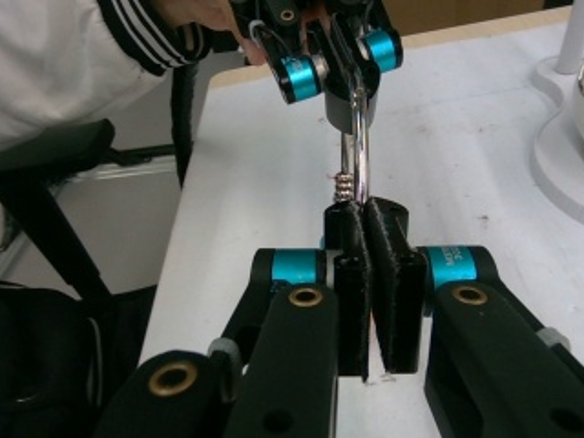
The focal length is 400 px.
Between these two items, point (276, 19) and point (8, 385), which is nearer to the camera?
point (276, 19)

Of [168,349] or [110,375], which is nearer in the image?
[168,349]

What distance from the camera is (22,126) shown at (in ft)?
1.09

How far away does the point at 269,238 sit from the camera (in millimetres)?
328

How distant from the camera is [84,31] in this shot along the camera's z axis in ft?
0.92

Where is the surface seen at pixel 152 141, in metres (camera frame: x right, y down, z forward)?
(-0.535, -0.300, 1.573)

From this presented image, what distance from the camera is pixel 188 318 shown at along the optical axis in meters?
0.29

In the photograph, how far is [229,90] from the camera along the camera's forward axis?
0.53 meters

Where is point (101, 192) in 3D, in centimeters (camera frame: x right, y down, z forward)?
(-66.1, -9.2, 143.2)

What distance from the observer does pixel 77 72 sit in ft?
0.98

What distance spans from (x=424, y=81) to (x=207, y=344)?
366 millimetres

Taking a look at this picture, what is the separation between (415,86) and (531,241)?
24.3 cm

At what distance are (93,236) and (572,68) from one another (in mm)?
1291

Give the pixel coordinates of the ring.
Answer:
(358, 150)

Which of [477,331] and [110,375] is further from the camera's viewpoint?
[110,375]

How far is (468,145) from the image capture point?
0.35 meters

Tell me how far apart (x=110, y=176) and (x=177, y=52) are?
1.34 metres

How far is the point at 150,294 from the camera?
535 mm
